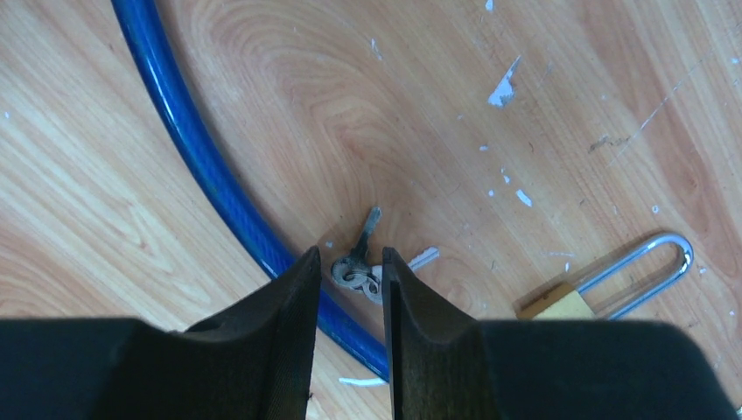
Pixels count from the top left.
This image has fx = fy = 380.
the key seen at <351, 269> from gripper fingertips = 0.006 m
